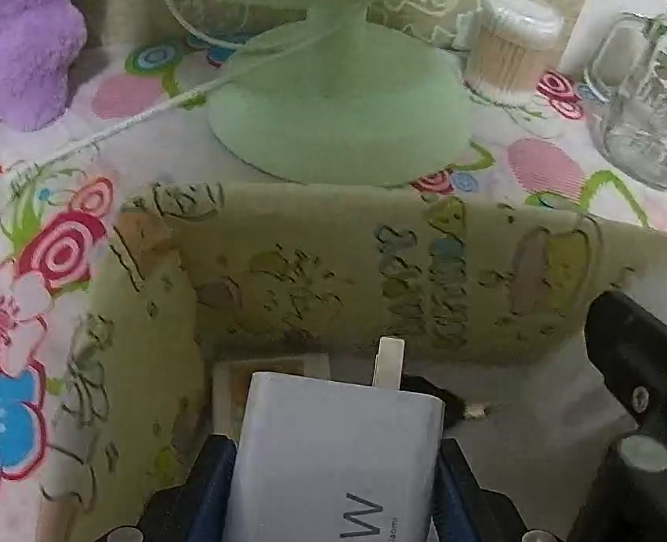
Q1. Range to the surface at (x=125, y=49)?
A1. About 34.6 cm from the camera.

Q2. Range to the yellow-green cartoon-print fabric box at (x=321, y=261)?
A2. About 14.4 cm from the camera.

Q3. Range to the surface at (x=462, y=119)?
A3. About 29.5 cm from the camera.

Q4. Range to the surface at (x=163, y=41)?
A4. About 35.0 cm from the camera.

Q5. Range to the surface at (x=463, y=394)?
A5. About 18.9 cm from the camera.

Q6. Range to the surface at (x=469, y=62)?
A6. About 32.8 cm from the camera.

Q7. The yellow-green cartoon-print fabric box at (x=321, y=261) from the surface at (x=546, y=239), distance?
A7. Best guess: 6.8 cm.

